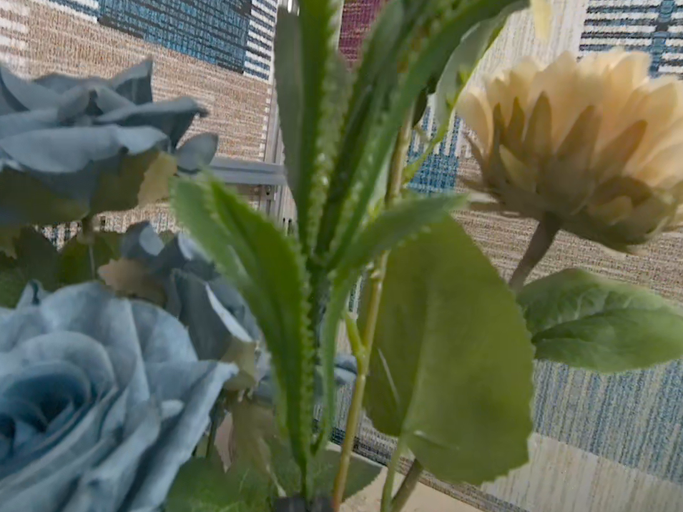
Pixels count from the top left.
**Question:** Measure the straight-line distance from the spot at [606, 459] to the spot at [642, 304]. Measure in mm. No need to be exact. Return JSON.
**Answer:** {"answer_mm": 583}

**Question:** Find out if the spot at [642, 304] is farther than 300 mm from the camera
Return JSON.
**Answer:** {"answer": false}

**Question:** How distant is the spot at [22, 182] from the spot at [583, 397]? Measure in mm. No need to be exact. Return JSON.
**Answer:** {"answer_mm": 703}

